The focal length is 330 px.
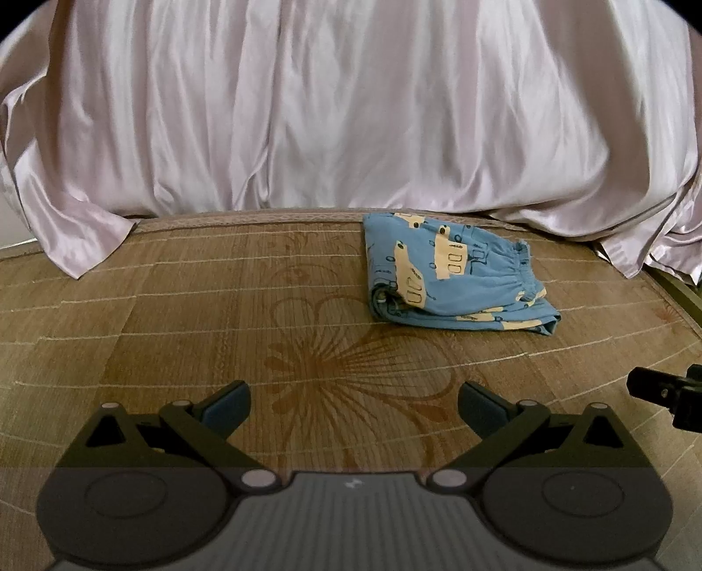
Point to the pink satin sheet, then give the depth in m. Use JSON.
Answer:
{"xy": [351, 110], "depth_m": 0.404}

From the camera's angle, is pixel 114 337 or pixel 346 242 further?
pixel 346 242

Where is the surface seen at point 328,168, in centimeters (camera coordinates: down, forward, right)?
(-21.0, 46.3, -3.9)

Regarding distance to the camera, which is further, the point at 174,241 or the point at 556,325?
the point at 174,241

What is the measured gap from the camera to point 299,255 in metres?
0.38

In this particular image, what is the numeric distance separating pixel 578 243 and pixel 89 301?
807 millimetres

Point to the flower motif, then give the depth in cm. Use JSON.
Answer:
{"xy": [351, 365], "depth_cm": 25.3}

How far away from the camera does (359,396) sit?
22.9cm

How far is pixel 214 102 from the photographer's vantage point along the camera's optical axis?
14.85 inches

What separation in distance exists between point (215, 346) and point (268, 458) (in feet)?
0.36

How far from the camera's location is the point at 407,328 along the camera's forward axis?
296 mm

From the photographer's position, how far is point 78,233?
0.30 metres

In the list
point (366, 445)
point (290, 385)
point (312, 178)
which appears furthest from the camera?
point (312, 178)

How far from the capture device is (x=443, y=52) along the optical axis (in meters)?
0.36

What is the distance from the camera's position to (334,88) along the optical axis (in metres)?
0.37

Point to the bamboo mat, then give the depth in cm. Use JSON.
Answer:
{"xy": [176, 316], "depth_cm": 27.2}

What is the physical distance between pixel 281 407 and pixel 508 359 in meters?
0.20

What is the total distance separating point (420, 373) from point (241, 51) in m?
0.49

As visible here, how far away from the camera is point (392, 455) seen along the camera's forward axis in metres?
0.19

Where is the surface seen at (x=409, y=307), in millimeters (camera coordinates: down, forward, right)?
(0, 300, 51)
